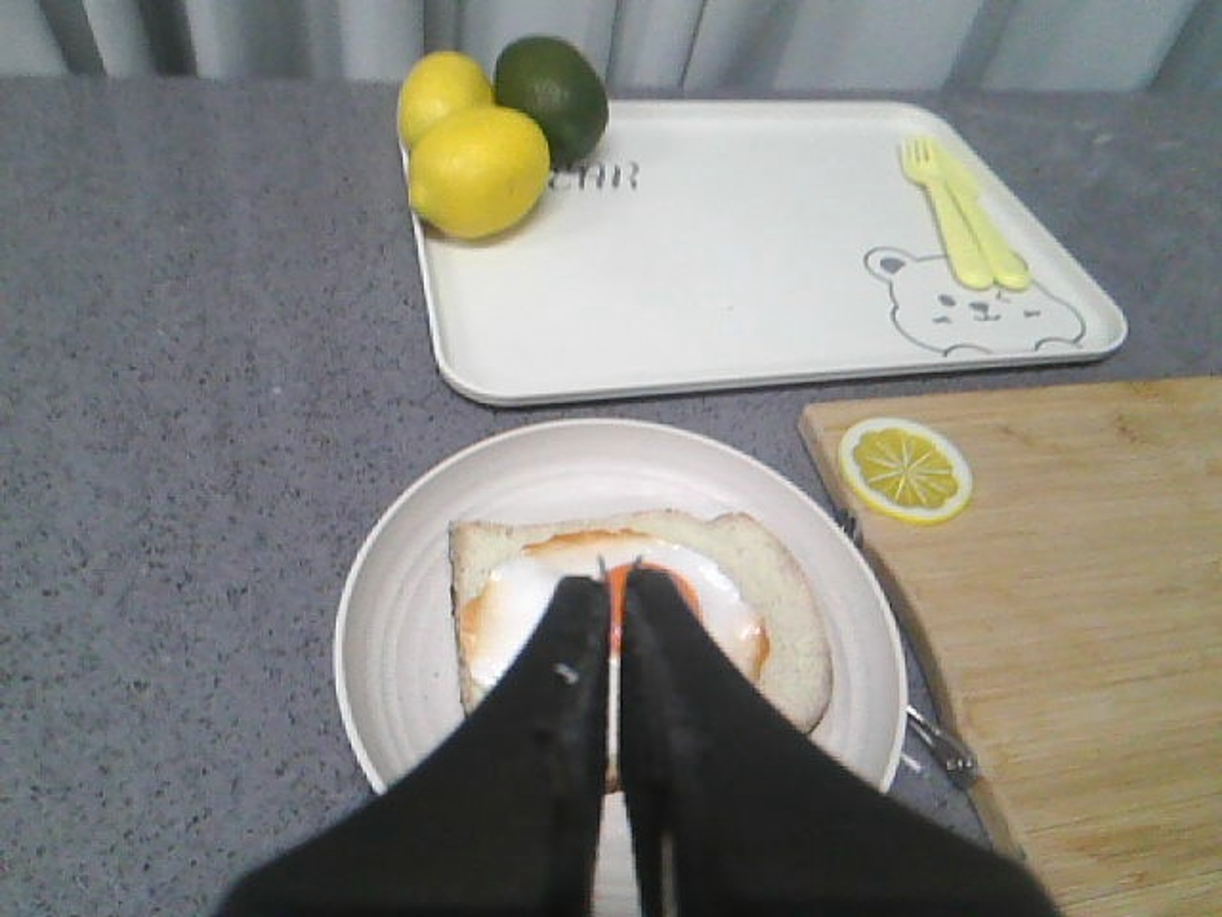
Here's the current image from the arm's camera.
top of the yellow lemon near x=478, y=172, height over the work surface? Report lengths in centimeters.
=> Roughly 6.1 centimetres
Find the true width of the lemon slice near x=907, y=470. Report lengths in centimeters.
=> Roughly 5.8 centimetres
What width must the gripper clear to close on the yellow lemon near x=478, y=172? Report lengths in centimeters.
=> Roughly 7.4 centimetres
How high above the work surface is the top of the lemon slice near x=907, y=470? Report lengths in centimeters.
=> Roughly 2.0 centimetres
